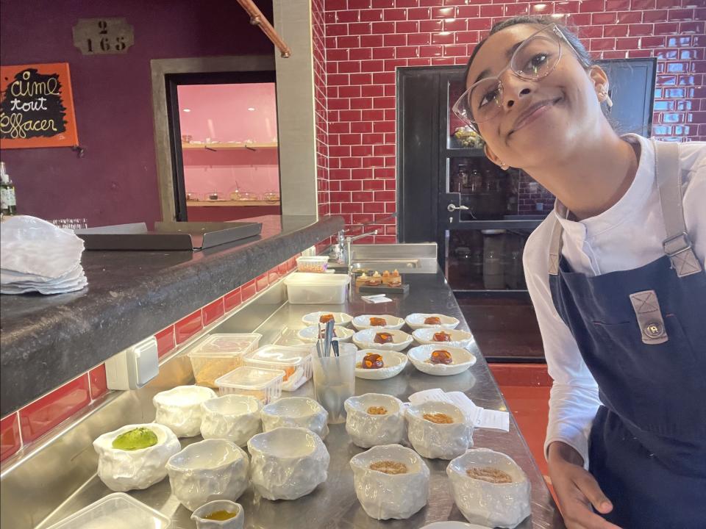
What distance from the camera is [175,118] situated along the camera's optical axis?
4.02 metres

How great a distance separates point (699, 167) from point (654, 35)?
3677mm

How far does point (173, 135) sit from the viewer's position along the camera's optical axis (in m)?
4.00

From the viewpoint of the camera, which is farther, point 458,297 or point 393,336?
point 458,297

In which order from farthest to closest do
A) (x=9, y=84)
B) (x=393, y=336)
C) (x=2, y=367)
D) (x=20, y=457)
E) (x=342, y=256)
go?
(x=342, y=256)
(x=393, y=336)
(x=20, y=457)
(x=9, y=84)
(x=2, y=367)

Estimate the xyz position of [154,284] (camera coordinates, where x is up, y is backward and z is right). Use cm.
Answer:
(-3, -64, -27)

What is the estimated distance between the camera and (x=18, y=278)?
537 mm

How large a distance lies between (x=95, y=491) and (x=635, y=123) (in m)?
4.44

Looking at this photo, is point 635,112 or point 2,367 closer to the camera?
point 2,367

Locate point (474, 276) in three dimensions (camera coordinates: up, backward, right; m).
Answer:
(-0.11, -4.46, 1.13)

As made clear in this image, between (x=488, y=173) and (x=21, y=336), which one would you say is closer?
(x=21, y=336)

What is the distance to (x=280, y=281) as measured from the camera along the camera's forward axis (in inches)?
101

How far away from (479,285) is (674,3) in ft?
9.07

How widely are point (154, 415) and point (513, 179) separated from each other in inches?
150

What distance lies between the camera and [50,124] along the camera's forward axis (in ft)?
13.0

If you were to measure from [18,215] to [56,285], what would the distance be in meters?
0.09

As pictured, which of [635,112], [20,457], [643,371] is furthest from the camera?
[635,112]

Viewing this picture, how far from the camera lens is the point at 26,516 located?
2.81 ft

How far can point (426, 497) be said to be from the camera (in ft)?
3.04

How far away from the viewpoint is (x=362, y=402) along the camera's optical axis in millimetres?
1249

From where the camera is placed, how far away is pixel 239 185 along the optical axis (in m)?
6.15

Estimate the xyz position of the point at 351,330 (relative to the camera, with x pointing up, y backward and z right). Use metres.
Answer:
(-0.28, -1.99, -0.01)

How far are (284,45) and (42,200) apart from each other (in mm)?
2930
